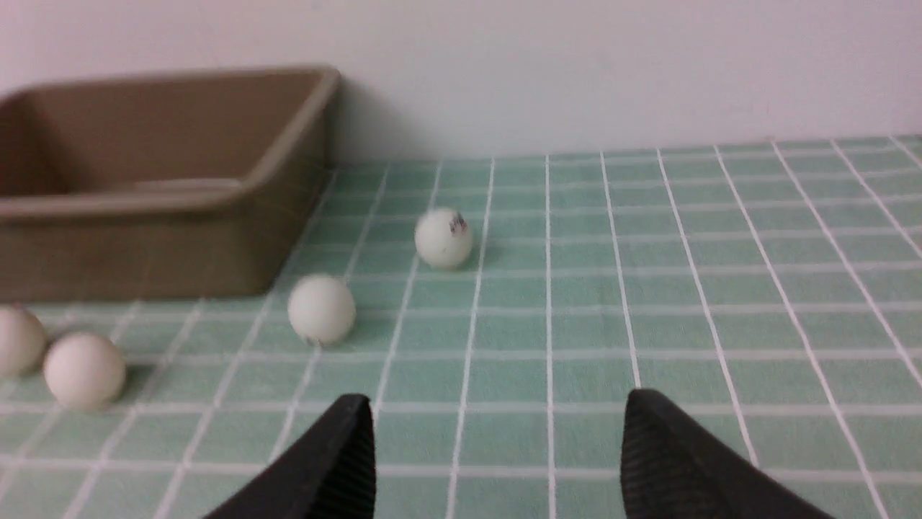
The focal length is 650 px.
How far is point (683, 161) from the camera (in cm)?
55.5
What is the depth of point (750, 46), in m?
0.523
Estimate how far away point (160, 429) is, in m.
0.358
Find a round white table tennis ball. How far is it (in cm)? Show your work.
Position in the image: (443, 235)
Edges: (443, 208), (443, 269)
Apparent size = 269 - 208 = 61 px
True size ≈ 4.1 cm
Distance = focal length · true size / apparent size = 650 · 4.1 / 61 = 43.7 cm
